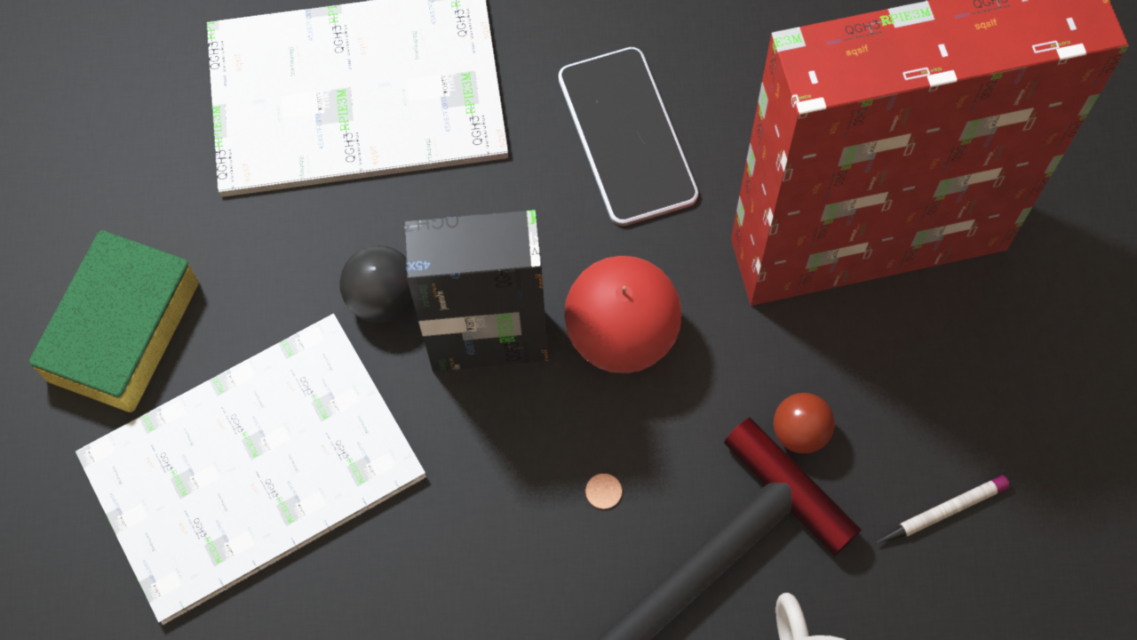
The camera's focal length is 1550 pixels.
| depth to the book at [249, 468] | 1.101 meters |
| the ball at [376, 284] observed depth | 1.106 meters |
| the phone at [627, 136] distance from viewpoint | 1.201 meters |
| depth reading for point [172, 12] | 1.259 meters |
